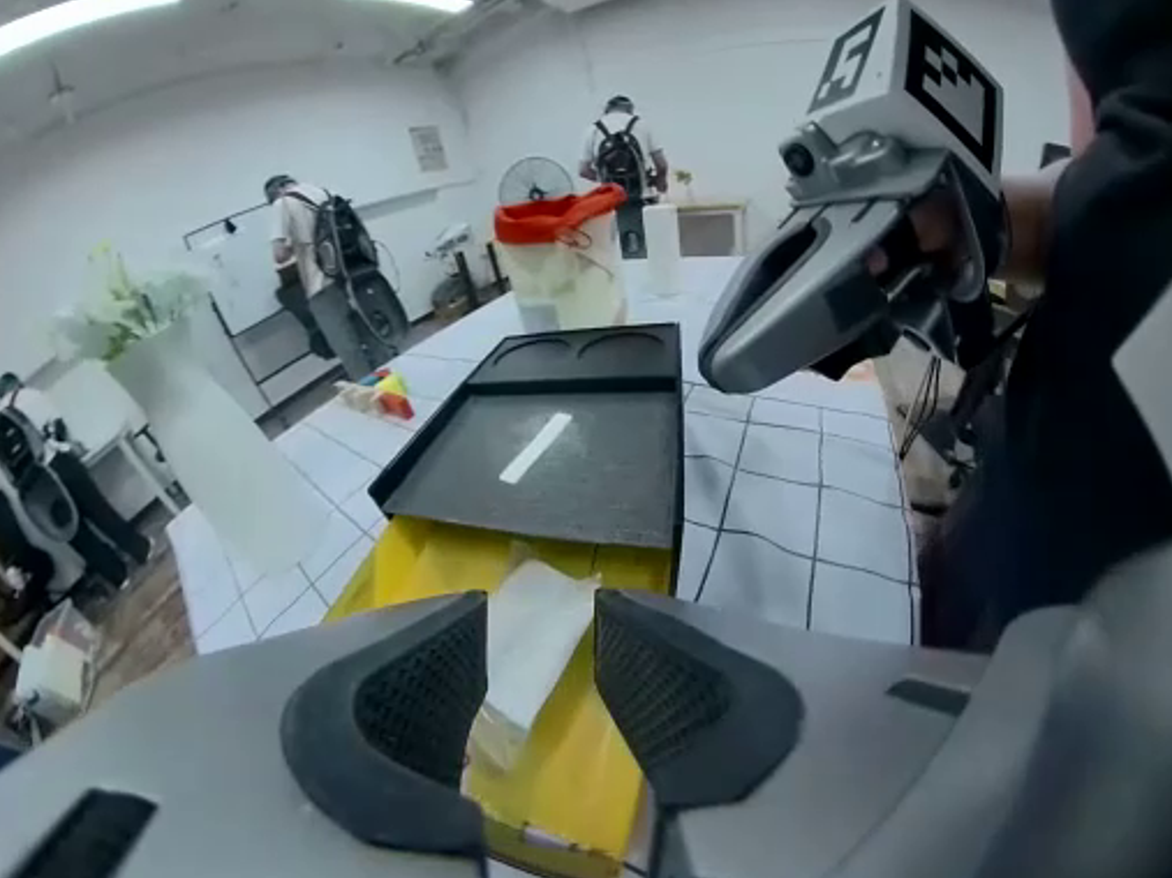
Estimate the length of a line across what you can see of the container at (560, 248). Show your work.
Real size ≈ 16.2 cm
Edge pixels: (504, 263), (617, 255)
Apparent size = sqrt((617 - 504)^2 + (263 - 255)^2) = 113 px
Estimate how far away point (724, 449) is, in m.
0.289
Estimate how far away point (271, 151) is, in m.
2.177
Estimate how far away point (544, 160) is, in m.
3.183
